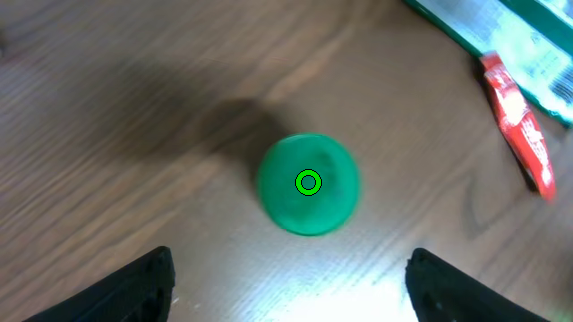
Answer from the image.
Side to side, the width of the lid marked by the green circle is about 6.4 cm.
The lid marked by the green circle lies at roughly 17.5 cm from the camera.
